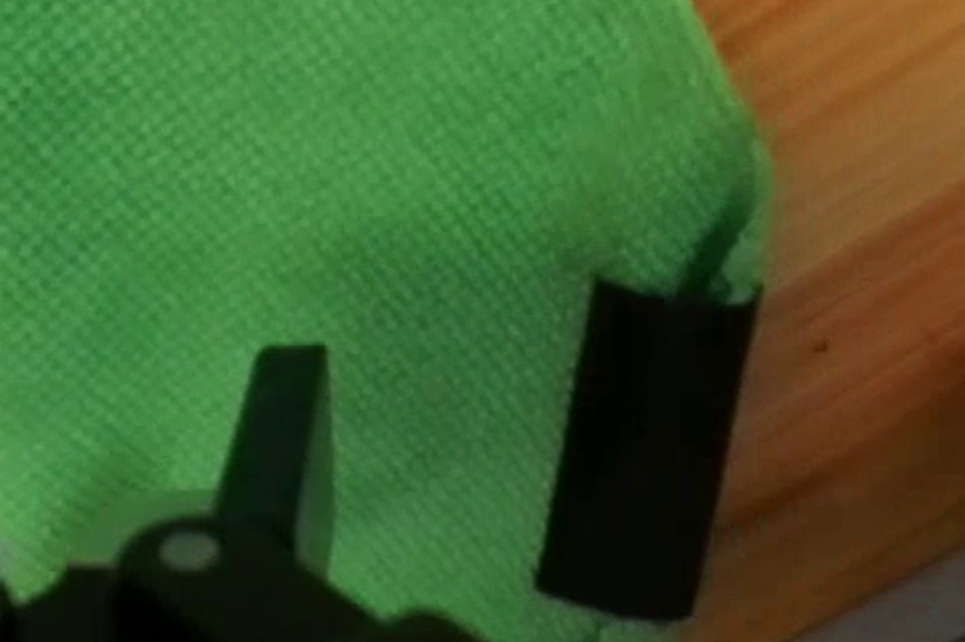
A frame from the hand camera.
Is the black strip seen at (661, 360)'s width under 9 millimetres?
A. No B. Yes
A
